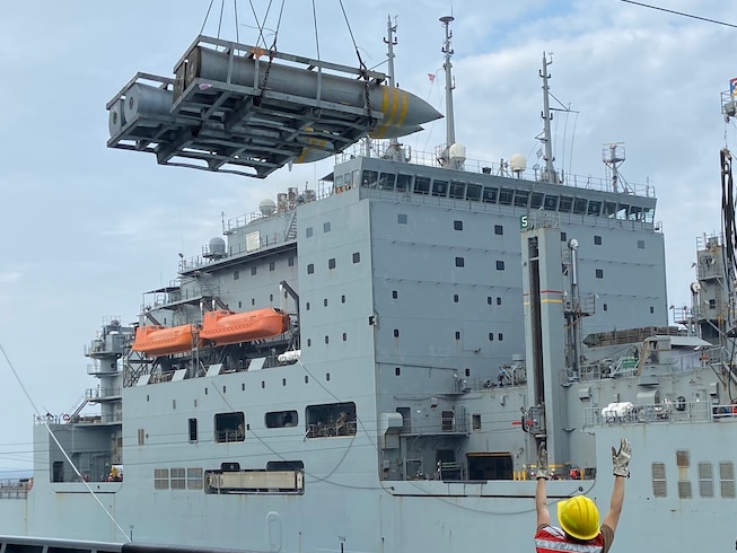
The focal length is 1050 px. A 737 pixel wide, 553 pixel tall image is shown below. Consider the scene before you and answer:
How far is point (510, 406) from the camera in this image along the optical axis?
981 inches

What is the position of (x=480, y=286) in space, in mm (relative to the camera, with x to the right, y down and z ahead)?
(2952, 274, 27643)

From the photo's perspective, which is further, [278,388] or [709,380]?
[278,388]

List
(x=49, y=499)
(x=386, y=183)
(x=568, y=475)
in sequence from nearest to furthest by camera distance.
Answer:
(x=568, y=475), (x=386, y=183), (x=49, y=499)

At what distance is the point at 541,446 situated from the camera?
74.9ft

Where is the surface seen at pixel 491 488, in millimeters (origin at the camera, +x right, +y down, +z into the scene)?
(2537, 4362, 21247)

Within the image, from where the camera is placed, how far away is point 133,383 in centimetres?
3463

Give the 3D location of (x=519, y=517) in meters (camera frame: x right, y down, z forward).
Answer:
(3.03, 4.82, 20.56)

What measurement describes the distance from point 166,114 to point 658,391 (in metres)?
15.5

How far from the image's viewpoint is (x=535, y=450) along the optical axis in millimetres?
23199

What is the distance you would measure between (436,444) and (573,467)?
4.27 meters

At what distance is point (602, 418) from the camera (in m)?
21.1

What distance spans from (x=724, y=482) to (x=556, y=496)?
11.9ft

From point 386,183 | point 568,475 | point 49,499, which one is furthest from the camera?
point 49,499

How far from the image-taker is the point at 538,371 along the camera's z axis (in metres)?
22.9

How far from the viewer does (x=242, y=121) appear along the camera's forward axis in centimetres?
989

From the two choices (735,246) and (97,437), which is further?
(97,437)

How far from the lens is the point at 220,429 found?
97.3 ft

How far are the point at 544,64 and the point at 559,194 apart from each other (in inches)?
230

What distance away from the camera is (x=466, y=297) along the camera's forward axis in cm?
2726

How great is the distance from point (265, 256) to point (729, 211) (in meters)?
13.4

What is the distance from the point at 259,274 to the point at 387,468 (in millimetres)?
9135

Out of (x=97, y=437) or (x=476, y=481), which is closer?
(x=476, y=481)
